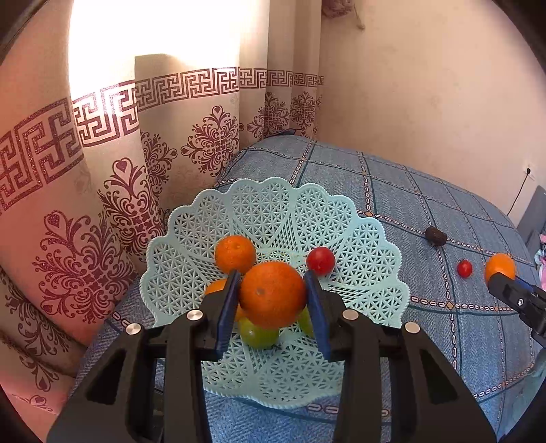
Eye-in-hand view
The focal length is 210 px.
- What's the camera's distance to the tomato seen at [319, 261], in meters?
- 0.192 m
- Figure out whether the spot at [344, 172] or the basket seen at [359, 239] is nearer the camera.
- the basket seen at [359, 239]
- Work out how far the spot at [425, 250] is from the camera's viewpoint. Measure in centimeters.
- 24.0 cm
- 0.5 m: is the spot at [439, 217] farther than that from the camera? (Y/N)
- N
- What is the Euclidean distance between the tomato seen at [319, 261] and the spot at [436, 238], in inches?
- 7.8 in
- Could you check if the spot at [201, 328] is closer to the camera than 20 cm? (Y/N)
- Y
